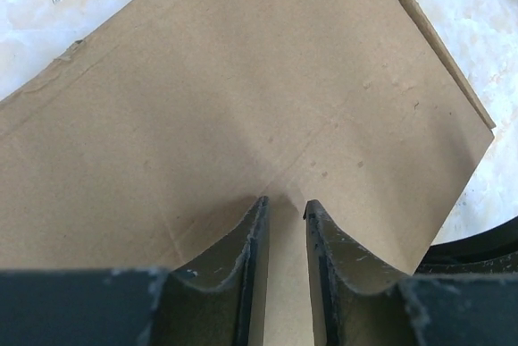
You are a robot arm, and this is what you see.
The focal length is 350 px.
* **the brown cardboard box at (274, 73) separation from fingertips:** 6.3cm
